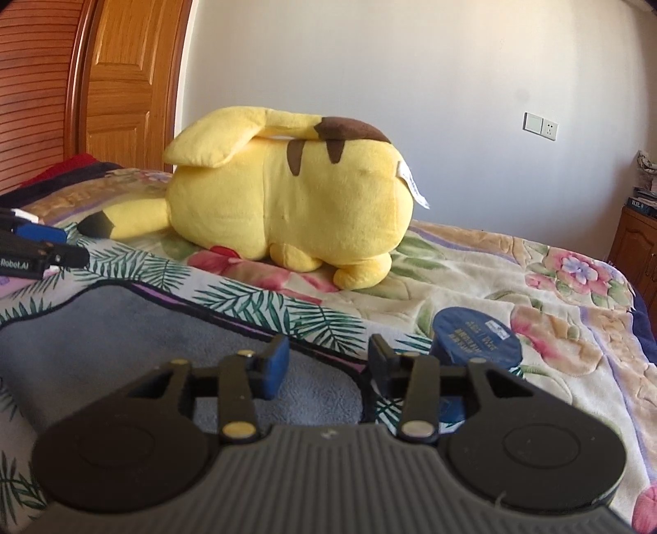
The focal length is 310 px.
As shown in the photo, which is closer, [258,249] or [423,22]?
[258,249]

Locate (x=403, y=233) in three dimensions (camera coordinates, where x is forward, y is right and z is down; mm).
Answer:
(375, 91, -46)

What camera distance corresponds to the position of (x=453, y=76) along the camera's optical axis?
1.011 meters

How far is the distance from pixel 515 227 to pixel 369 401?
130.6 centimetres

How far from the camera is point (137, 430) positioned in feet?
0.160

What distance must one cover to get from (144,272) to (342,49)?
1.294m

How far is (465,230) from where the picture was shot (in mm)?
586

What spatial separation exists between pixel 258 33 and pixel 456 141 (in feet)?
3.603

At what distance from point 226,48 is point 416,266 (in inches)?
61.05

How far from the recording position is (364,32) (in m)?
1.033

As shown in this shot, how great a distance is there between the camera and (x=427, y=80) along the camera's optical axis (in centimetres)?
105.5

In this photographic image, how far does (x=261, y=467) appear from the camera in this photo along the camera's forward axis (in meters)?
0.046

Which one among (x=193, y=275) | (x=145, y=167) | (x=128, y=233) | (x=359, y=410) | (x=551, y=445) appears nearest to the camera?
(x=551, y=445)

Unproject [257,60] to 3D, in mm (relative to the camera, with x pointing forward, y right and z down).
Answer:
(1215, -361, -1036)

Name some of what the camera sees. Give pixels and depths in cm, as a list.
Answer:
- towel (103, 337): 18.7 cm
- round dark blue tub (476, 337): 17.7 cm
- floral blanket (534, 296): 41.4 cm

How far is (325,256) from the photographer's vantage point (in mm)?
389

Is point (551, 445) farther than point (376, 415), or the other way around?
point (376, 415)

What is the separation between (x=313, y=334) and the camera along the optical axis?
0.259 m
